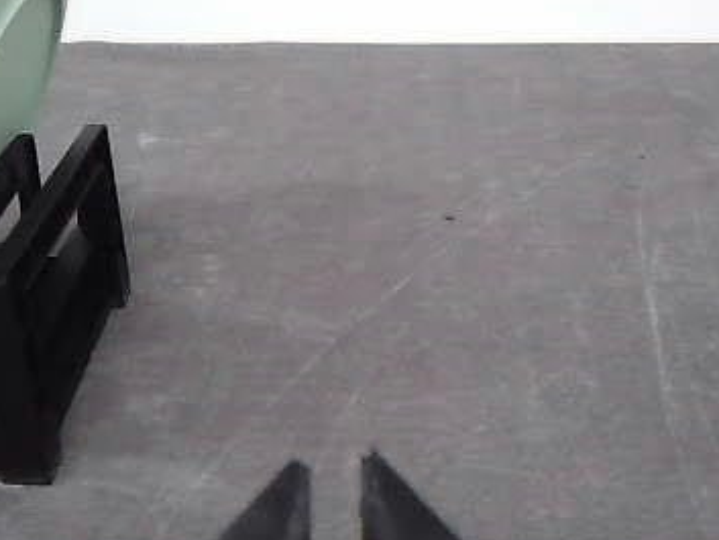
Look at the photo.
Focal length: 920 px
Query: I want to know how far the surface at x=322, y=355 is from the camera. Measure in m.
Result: 0.361
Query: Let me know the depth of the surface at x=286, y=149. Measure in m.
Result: 0.531
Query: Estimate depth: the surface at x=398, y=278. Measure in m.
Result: 0.411
